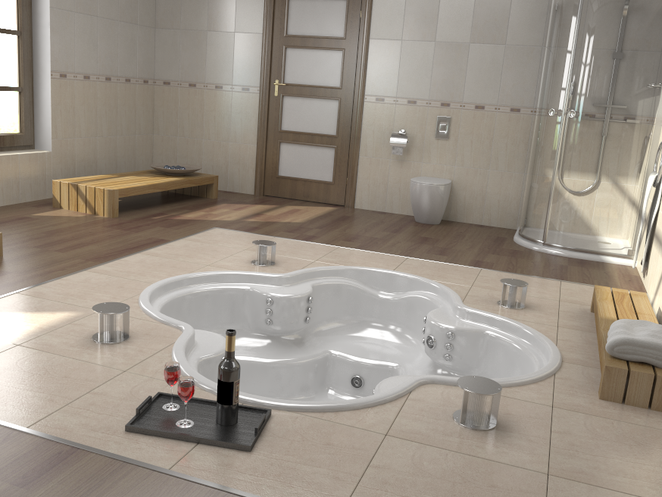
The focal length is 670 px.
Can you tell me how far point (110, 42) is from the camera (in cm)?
621

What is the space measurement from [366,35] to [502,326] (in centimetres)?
363

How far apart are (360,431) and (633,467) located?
0.85 m

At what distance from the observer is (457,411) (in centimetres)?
237

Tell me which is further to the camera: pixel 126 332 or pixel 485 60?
pixel 485 60

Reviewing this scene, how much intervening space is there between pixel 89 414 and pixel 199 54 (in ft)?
17.2

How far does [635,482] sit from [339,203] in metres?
4.74

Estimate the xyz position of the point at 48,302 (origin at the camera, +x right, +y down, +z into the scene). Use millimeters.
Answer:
(-1330, 255, 3141)

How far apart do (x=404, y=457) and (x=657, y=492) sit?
28.7 inches

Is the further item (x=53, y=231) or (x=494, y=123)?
(x=494, y=123)

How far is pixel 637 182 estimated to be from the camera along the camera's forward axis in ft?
15.9

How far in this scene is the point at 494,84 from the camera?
5.86 m

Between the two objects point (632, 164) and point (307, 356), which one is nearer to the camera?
point (307, 356)

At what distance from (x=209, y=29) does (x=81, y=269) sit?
3.71 metres

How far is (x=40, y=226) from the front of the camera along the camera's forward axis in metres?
4.68

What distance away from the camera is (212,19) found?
6608mm

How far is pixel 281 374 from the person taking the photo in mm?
3716

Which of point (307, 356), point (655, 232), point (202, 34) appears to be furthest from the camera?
point (202, 34)

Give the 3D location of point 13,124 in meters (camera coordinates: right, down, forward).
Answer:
(-2.62, -1.02, 5.49)

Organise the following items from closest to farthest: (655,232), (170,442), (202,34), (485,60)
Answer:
(170,442) → (655,232) → (485,60) → (202,34)

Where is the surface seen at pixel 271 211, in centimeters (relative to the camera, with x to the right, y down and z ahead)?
(-53, -33, 595)

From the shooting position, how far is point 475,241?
537cm

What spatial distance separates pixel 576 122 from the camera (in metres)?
4.91
